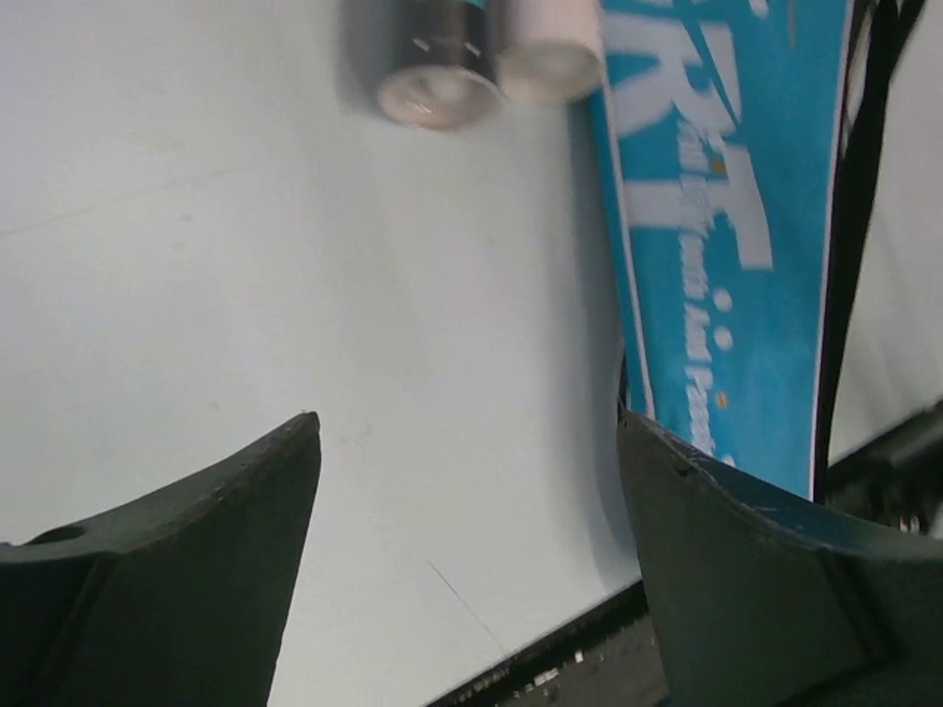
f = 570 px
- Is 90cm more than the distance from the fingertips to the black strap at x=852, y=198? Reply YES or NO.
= YES.
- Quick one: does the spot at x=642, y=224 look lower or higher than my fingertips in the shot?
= Higher.
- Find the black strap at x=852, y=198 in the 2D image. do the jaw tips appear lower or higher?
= Lower.
